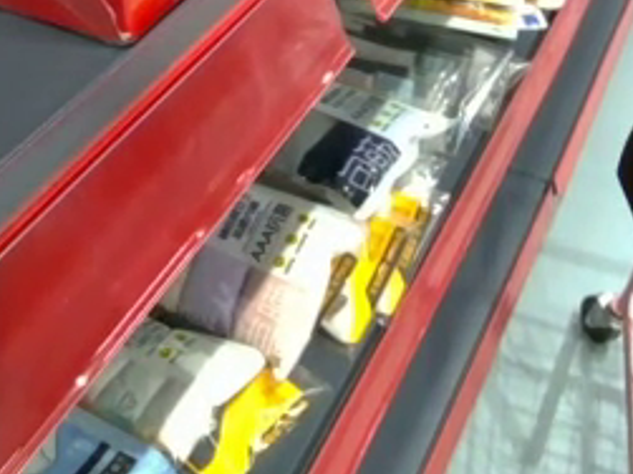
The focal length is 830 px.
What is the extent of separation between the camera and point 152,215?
189 mm

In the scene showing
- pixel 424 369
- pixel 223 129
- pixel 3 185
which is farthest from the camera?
pixel 424 369

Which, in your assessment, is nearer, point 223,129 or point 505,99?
point 223,129

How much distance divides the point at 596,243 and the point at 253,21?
1328 millimetres

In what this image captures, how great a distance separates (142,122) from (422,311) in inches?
21.80

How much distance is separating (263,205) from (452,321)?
22.90 inches

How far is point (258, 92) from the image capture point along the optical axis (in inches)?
8.68

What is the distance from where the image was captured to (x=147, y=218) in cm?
18.7

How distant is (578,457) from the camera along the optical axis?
1201mm

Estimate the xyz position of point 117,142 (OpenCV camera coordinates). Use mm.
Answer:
(-44, -21, 179)

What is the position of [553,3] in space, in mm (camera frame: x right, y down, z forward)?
(275, -274, 994)

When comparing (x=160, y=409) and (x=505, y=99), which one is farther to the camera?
(x=505, y=99)

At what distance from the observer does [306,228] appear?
0.63m

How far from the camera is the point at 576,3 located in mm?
1062

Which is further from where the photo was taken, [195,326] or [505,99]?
[505,99]

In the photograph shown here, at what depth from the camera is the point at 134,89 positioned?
0.609 feet

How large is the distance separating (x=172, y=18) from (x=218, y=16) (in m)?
0.01

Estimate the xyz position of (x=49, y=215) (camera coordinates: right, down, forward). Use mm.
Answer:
(-54, -4, 164)

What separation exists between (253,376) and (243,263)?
0.273 ft

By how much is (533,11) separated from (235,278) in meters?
0.55

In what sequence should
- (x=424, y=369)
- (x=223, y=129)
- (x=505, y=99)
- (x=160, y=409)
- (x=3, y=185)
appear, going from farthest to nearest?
(x=424, y=369) → (x=505, y=99) → (x=160, y=409) → (x=223, y=129) → (x=3, y=185)

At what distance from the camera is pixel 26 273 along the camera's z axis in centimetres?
16.0

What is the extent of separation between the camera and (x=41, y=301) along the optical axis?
6.44 inches
